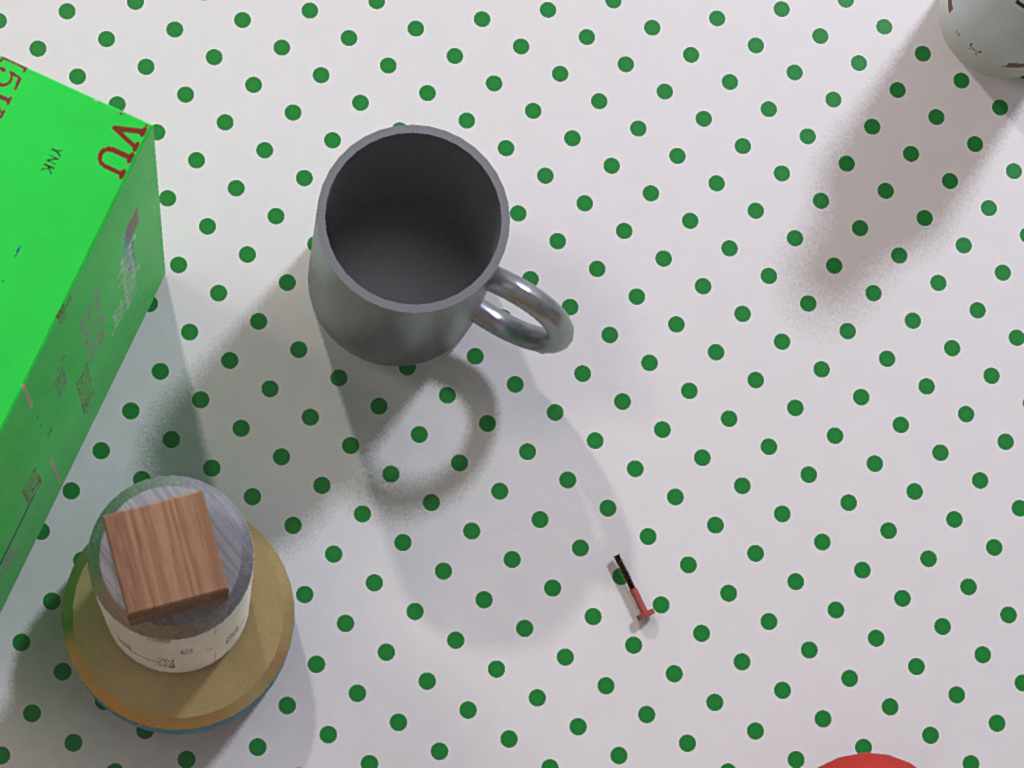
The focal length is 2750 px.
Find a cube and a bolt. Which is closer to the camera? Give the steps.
Cube: pixel (166, 558), depth ~ 84.6 cm
Bolt: pixel (633, 590), depth ~ 105.8 cm
Compare the depths: 84.6 < 105.8
Answer: cube
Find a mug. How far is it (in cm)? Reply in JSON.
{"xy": [419, 249], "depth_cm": 107.5}
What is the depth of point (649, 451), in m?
1.074
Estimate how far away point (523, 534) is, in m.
1.062
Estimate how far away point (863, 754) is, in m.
1.022
